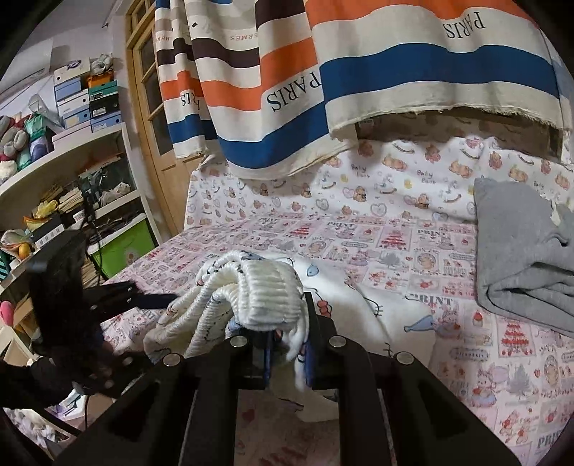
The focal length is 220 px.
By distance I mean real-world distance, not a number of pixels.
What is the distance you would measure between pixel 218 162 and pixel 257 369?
0.677 m

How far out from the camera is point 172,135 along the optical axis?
53.4 centimetres

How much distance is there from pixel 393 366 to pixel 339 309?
0.115 meters

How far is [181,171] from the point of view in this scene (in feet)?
3.505

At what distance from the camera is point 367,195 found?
426mm

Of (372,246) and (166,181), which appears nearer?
(372,246)

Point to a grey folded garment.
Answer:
(520, 244)

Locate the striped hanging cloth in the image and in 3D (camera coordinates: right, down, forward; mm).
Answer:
(359, 78), at (111, -251, 259)

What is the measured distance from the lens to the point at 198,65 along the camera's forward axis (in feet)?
1.216

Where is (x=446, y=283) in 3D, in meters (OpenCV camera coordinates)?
(0.195, 0.051, 0.215)

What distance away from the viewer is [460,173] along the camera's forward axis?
29.2 centimetres

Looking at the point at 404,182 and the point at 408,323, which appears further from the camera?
the point at 404,182

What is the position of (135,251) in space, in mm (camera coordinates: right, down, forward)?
(-953, 62, 1147)

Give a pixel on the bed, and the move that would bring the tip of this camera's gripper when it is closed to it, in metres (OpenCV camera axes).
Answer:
(395,244), offset (0.167, -0.031, 0.186)

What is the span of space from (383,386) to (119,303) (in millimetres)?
236

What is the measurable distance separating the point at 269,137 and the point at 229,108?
126mm

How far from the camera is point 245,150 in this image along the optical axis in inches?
17.11

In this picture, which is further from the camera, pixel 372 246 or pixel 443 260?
pixel 372 246

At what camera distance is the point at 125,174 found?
1061 millimetres

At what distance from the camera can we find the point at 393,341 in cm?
14.3
